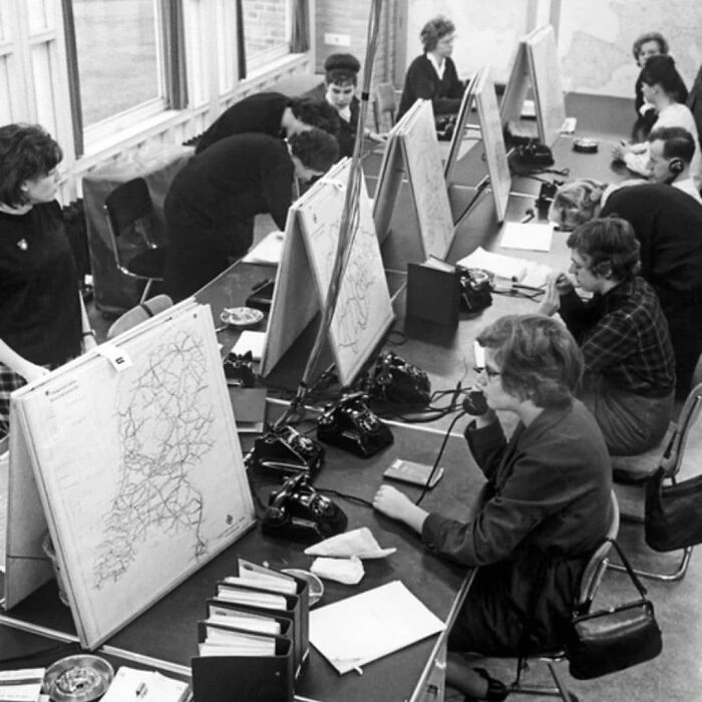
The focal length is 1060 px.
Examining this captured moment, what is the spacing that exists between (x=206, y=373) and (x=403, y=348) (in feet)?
4.32

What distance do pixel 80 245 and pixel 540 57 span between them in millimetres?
2760

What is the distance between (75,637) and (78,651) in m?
0.04

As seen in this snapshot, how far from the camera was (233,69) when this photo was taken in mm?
7781

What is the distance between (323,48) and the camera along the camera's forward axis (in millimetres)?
9500

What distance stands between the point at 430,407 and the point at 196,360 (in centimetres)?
106

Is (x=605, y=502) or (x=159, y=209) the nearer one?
(x=605, y=502)

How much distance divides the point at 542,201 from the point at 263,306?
6.50 ft

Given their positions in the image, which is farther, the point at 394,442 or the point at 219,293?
the point at 219,293

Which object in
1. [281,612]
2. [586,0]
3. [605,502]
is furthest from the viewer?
[586,0]

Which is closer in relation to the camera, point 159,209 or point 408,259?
point 408,259

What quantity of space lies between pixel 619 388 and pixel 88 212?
311 cm

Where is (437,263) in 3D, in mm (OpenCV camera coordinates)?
(315, -319, 3869)

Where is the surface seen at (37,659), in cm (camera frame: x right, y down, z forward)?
(-64, 63, 216)

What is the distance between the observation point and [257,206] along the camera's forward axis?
449cm

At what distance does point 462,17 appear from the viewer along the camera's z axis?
32.6 ft

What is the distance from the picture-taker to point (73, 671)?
2.12 m

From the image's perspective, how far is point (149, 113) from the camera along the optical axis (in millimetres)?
6945

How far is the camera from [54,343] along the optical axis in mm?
3547

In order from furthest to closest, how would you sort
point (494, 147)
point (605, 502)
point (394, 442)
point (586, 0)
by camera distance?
1. point (586, 0)
2. point (494, 147)
3. point (394, 442)
4. point (605, 502)

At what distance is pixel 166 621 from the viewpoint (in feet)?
7.51

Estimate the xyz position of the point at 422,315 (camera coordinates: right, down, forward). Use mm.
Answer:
(260, -129, 3857)

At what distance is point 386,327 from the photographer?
147 inches
